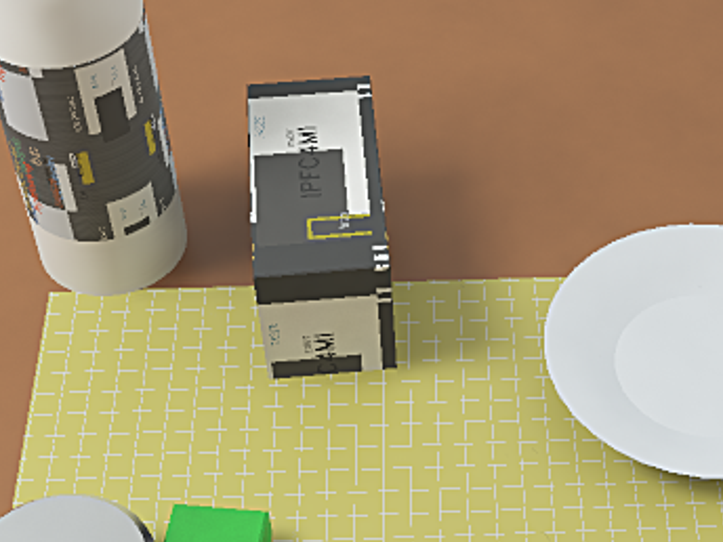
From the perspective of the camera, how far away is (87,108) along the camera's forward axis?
78.7 cm

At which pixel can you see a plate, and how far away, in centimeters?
(711, 351), 82.5 centimeters

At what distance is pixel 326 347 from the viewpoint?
0.818m

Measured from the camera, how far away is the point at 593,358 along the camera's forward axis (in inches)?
32.26

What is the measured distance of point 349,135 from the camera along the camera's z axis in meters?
0.840

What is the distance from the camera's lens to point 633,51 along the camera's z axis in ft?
3.243

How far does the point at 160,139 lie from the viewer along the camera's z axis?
32.94 inches

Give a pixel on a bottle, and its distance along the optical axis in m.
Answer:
(62, 28), 0.753 m
